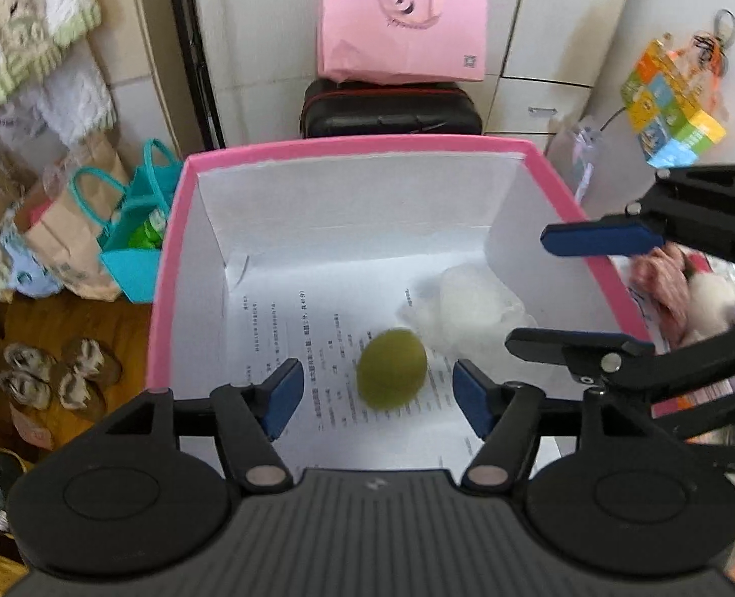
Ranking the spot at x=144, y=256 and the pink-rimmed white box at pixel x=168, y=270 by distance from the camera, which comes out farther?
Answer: spot at x=144, y=256
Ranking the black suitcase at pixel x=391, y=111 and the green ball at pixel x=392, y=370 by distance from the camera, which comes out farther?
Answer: black suitcase
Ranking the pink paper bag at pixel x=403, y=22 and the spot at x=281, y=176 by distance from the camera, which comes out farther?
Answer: pink paper bag at pixel x=403, y=22
